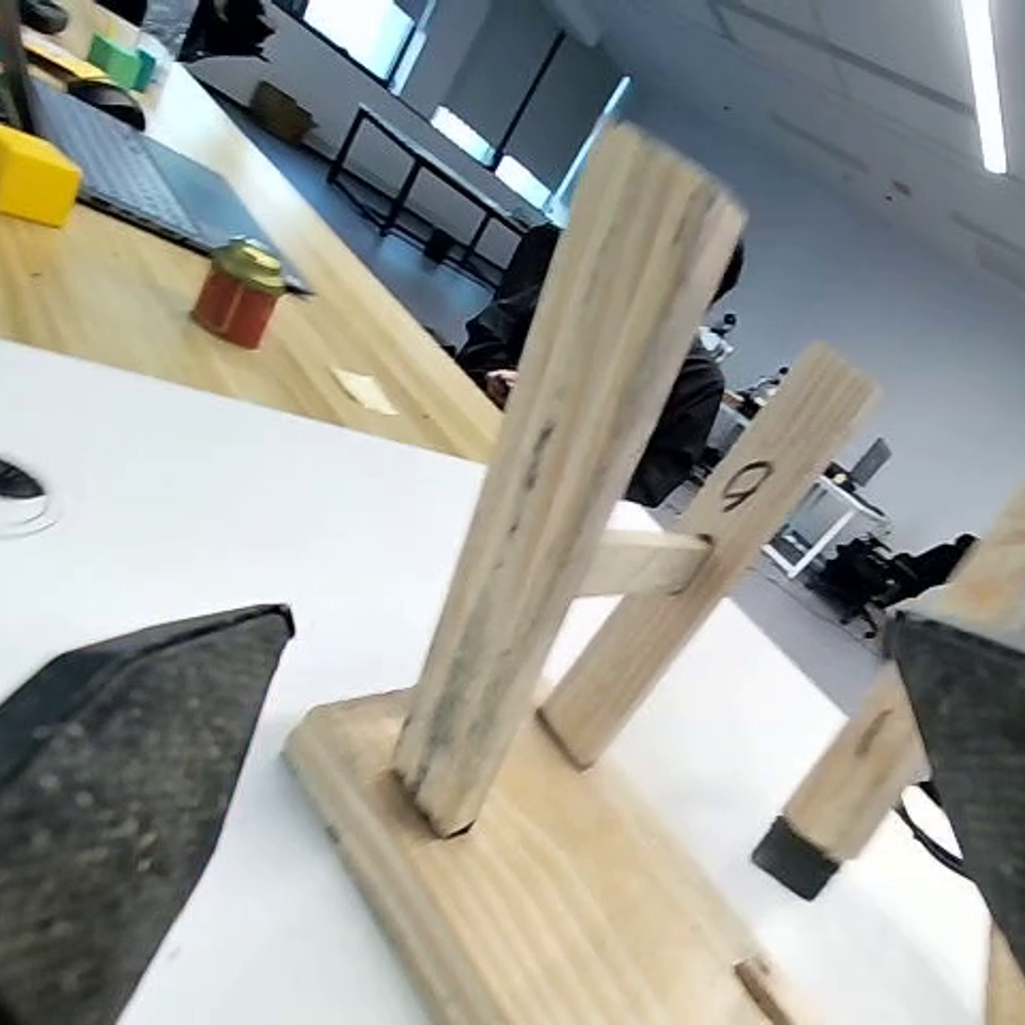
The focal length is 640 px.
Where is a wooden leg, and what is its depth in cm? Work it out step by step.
Position in the image: (774, 464)
Opposite edges: (559, 744), (848, 366)
Apparent span = √((848 - 559)² + (744 - 366)²) = 476 px
True span ≈ 21.6 cm
Distance = focal length · true span / apparent span = 640 · 21.6 / 476 = 29.0 cm
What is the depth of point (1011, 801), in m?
0.069
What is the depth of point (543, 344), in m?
0.178
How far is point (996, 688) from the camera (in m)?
0.071
